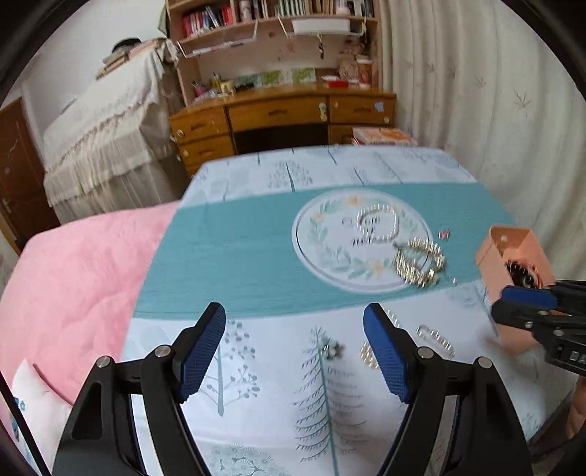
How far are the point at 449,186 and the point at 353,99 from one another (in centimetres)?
78.2

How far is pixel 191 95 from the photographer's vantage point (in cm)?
109.1

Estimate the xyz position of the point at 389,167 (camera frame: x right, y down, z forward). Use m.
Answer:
(0.205, -0.170, 0.424)

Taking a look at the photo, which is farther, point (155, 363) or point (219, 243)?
point (219, 243)

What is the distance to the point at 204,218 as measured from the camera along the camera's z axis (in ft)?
1.20

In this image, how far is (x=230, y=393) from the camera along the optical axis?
0.582 ft

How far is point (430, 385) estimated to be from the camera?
5.3 cm

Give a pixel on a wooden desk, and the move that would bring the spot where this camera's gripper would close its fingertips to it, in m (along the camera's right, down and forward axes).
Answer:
[285, 114], offset (-0.030, -0.686, 0.825)

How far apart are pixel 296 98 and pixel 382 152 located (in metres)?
0.67

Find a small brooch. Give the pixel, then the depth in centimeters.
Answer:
(332,349), 20.1 centimeters

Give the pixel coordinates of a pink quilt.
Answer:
(73,274)

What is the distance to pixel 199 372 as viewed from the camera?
0.246ft

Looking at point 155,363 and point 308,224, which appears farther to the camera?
point 308,224

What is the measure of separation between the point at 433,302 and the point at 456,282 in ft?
0.17

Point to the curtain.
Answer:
(494, 109)

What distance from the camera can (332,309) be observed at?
231 mm

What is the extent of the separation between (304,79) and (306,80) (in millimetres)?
14

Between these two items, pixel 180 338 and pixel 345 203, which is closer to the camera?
pixel 180 338

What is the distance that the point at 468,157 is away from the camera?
0.52m

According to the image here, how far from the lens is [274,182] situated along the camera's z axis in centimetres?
41.4

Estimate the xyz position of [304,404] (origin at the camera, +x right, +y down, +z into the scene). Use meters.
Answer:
(0.012, 0.140, 0.167)
